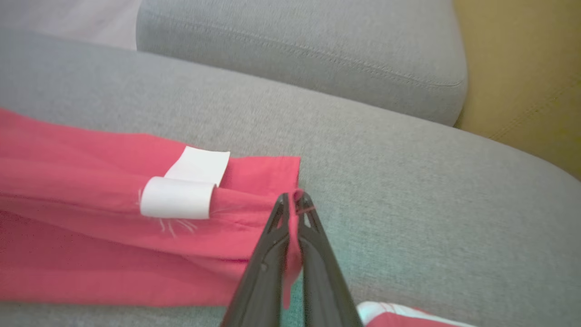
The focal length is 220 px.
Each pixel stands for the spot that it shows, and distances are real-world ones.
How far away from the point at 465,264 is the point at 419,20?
0.385m

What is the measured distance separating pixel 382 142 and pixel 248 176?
12.9 cm

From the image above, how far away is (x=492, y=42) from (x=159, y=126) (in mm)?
489

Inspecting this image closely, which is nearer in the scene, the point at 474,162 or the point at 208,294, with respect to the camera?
the point at 208,294

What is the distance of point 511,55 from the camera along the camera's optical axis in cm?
30.0

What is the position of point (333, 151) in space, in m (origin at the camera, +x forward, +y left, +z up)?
(0.181, -0.035, 0.024)

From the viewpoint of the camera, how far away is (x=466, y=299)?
0.135m

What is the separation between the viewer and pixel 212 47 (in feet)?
1.058

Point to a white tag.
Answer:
(177,197)

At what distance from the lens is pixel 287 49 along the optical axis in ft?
1.022

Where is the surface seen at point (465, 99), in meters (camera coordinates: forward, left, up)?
(0.350, -0.281, 0.132)

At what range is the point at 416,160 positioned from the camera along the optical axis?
0.633 ft

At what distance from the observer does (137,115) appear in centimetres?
17.2

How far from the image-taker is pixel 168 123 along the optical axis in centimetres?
17.1

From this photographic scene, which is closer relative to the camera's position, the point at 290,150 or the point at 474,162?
the point at 290,150

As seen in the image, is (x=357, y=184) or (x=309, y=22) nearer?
(x=357, y=184)

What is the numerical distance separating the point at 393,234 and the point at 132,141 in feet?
0.583

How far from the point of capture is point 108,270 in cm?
10.8
